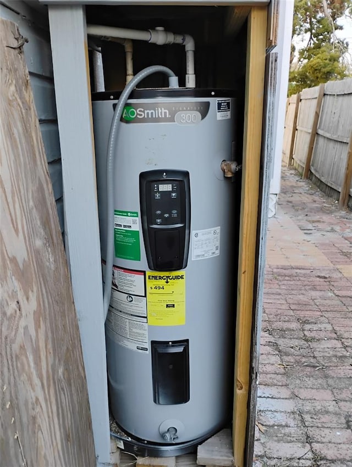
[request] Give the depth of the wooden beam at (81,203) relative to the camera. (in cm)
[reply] In camera coordinates, the wooden beam at (81,203) has a depth of 220.8cm.
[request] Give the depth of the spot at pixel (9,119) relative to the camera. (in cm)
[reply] In camera coordinates, the spot at pixel (9,119) has a depth of 188.6cm.
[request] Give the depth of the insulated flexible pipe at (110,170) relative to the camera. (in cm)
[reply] In camera coordinates, the insulated flexible pipe at (110,170) has a depth of 225.0cm.
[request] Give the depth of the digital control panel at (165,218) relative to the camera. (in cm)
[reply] In camera coordinates, the digital control panel at (165,218) has a depth of 227.4cm.
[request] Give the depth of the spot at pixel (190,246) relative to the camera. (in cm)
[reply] In camera coordinates, the spot at pixel (190,246) has a depth of 235.0cm.
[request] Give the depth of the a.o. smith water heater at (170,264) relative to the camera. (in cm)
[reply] In camera coordinates, the a.o. smith water heater at (170,264) has a depth of 232.5cm.
